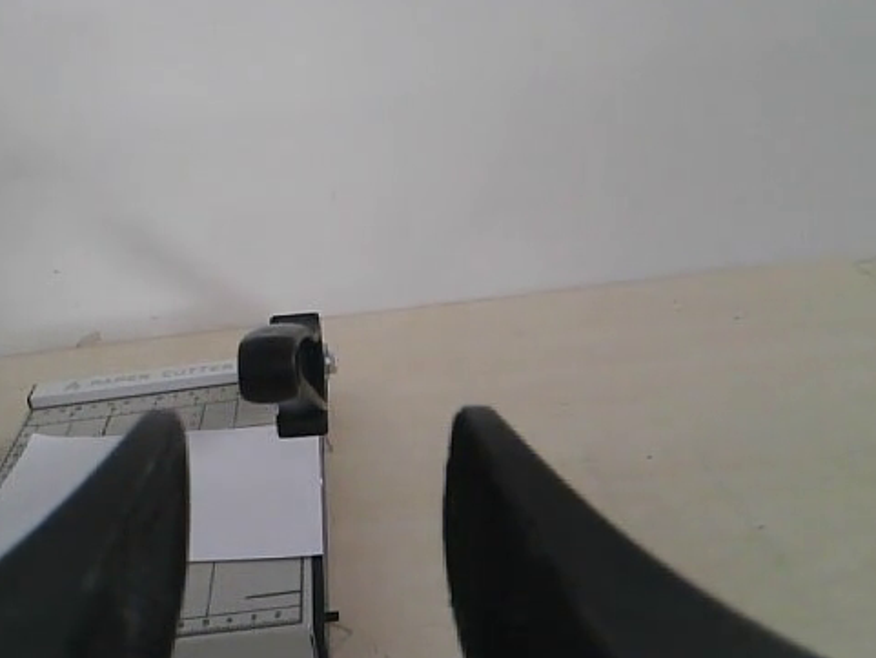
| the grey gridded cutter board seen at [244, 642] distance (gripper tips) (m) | 0.285 |
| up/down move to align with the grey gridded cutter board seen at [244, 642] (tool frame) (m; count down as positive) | 0.214 |
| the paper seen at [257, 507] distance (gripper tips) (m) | 0.342 |
